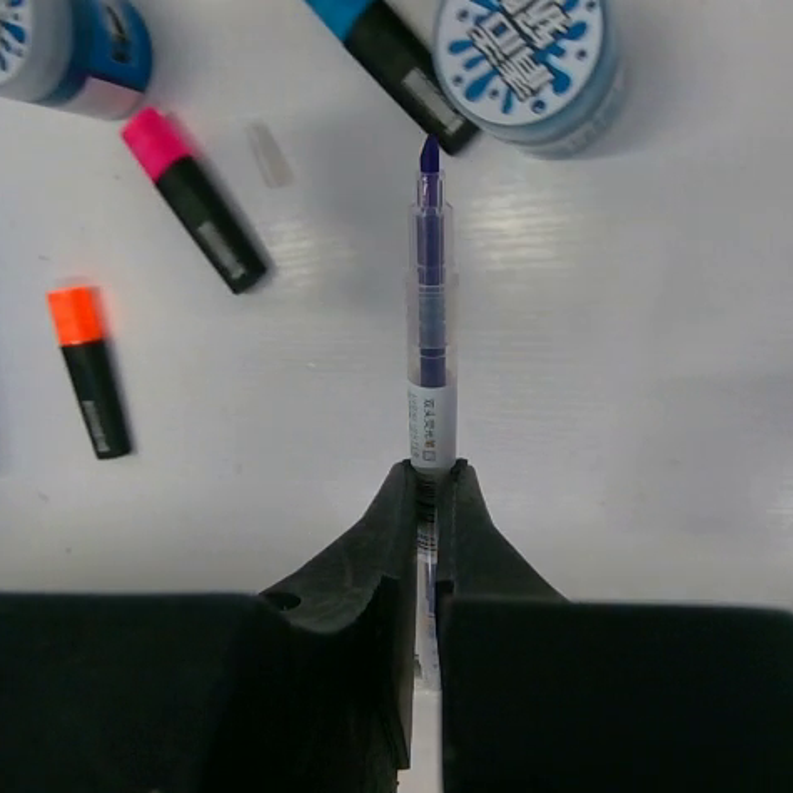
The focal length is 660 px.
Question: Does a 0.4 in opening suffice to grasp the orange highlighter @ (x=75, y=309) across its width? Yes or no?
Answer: No

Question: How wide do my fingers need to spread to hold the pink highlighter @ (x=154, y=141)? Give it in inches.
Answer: 1.0 in

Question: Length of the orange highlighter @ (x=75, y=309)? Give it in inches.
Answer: 4.1 in

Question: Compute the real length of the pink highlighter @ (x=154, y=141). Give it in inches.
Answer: 4.2 in

